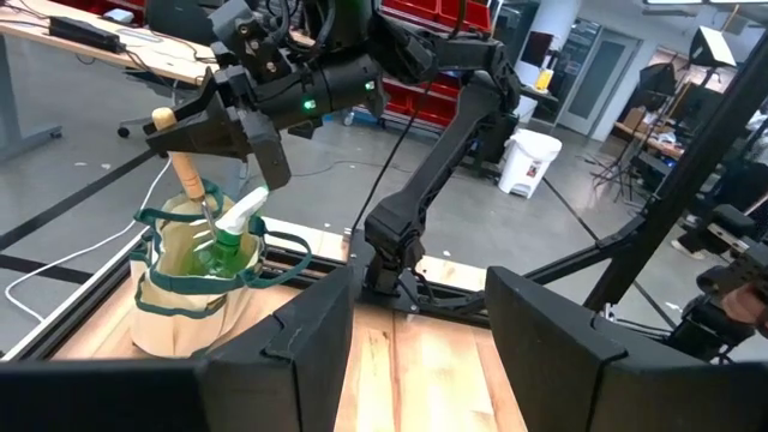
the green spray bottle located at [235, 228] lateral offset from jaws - Left 19.8 cm
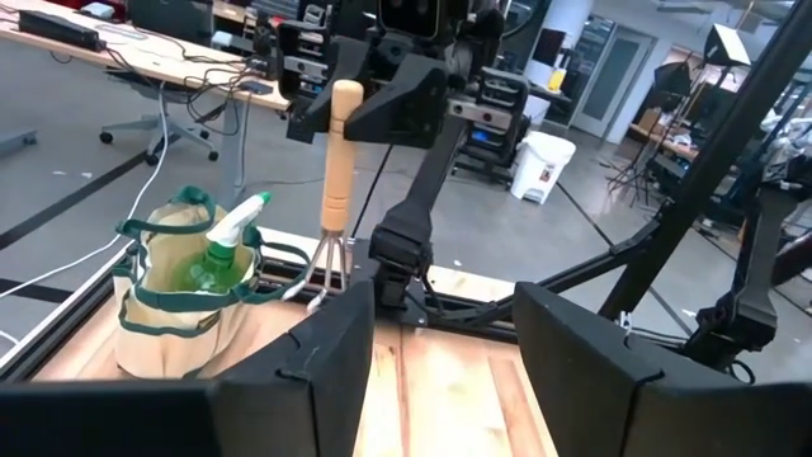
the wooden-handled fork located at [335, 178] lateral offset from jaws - Left 5.5 cm
